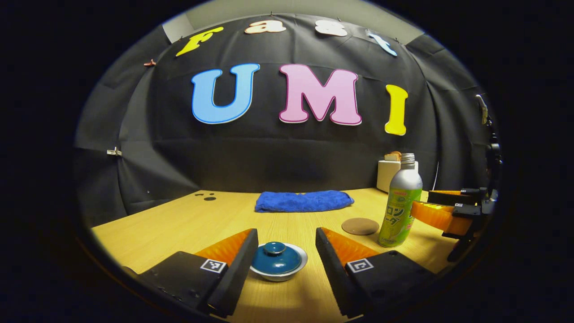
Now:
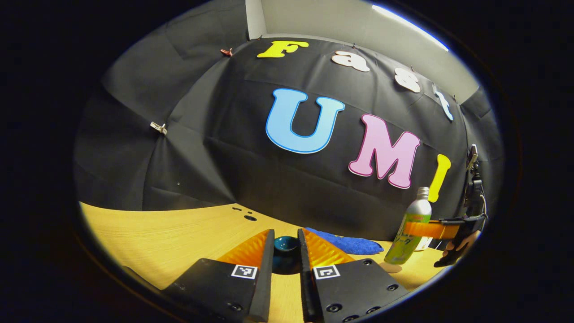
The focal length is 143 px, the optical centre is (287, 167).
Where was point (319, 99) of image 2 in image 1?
[233, 69]
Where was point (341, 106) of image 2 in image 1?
[256, 66]
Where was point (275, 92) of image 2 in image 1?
[193, 79]
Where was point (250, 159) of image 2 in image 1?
[191, 145]
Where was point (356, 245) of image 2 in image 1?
[317, 199]
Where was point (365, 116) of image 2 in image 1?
[283, 67]
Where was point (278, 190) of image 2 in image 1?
[225, 164]
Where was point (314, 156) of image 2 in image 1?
[242, 120]
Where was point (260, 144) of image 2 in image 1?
[194, 129]
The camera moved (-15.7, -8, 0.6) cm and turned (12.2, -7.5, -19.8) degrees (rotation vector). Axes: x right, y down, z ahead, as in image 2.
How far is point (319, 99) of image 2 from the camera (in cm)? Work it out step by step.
Match in image 1: (233, 69)
Lens distortion: too large to triangulate
Depth by eye: about 58.4 cm
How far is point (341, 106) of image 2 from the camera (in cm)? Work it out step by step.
Match in image 1: (256, 66)
Lens distortion: too large to triangulate
Depth by eye: about 57.0 cm
